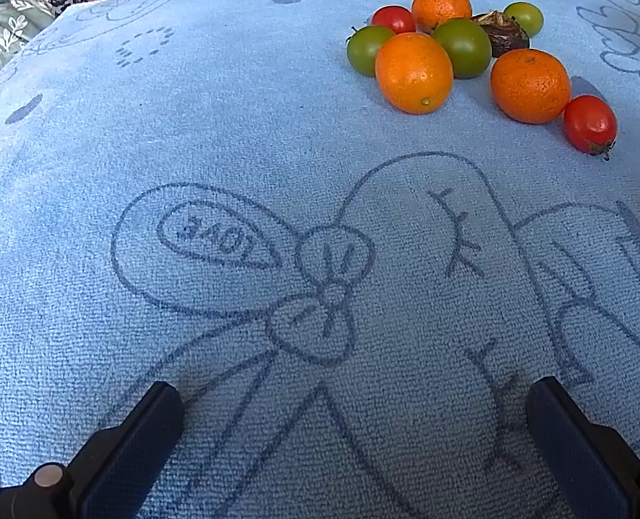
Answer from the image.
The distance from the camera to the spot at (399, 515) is 91 mm.
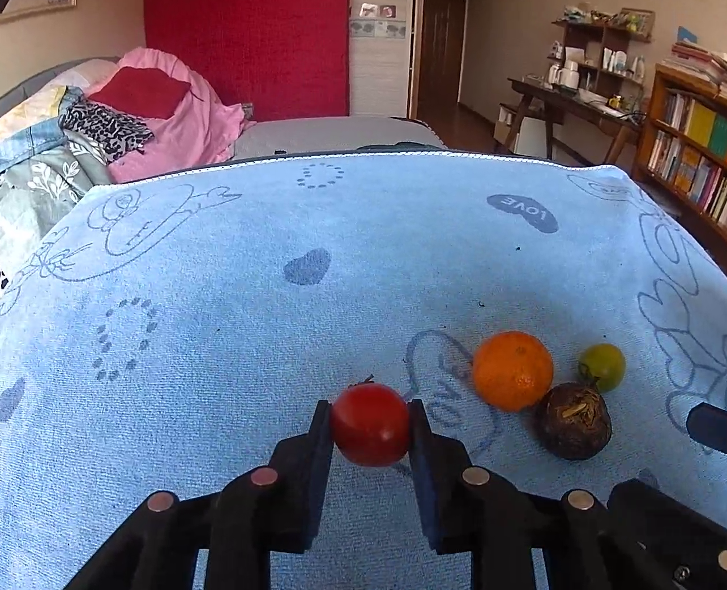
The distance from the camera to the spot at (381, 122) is 1852 mm.
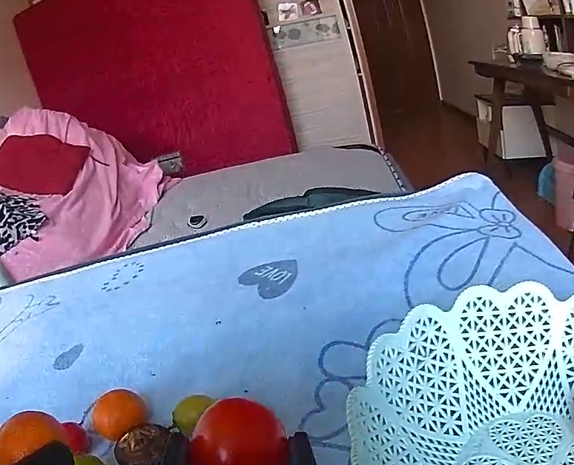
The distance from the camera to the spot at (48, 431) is 152 mm.
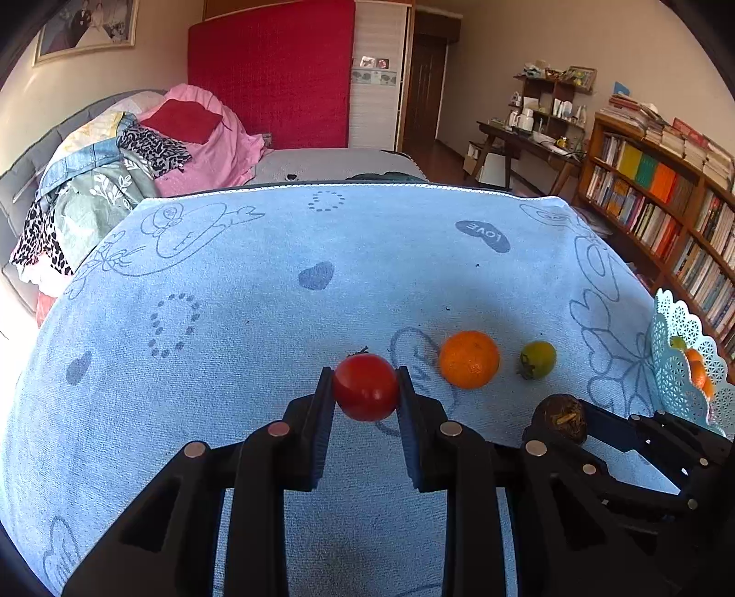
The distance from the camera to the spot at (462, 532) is 42 mm.
